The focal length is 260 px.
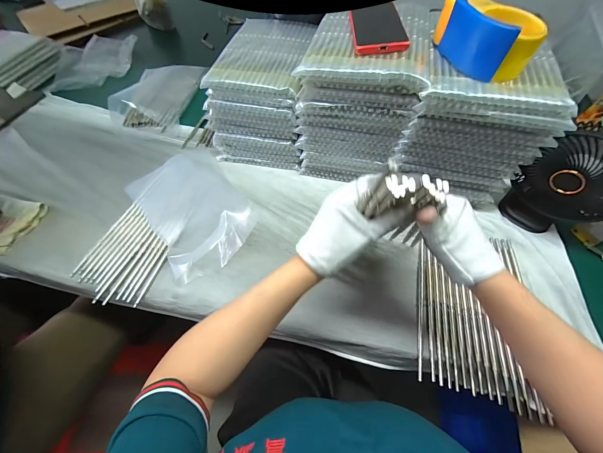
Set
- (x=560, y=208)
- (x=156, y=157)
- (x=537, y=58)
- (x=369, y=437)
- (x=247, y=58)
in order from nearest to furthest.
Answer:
(x=369, y=437) → (x=537, y=58) → (x=560, y=208) → (x=247, y=58) → (x=156, y=157)

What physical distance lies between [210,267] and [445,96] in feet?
1.395

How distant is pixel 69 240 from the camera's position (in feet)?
1.541

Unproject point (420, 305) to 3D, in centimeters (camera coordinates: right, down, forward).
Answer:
(18.2, 12.0, 40.0)

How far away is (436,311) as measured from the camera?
392mm

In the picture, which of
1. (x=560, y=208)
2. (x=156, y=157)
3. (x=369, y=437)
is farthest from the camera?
(x=156, y=157)

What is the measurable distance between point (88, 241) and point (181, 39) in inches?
36.55

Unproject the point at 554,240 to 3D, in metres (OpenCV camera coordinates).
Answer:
(0.447, 0.024, 0.463)

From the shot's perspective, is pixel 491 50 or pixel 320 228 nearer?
pixel 320 228

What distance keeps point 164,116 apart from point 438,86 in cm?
59.6

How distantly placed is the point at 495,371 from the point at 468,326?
0.059 meters

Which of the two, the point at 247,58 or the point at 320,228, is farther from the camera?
the point at 247,58

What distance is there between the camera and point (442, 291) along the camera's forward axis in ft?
1.340

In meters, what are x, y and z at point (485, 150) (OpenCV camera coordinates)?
(0.280, -0.116, 0.398)

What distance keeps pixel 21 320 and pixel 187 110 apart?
0.623 metres

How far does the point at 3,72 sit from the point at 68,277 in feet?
2.200

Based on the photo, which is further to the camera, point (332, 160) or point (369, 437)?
point (332, 160)

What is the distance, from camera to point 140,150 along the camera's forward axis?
1.933 ft

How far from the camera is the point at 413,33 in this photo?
1.347 feet

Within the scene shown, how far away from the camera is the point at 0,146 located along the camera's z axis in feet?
1.961

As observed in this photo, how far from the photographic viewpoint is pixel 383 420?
9.12 inches

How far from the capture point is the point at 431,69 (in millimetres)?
364

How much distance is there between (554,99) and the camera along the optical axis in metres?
0.321
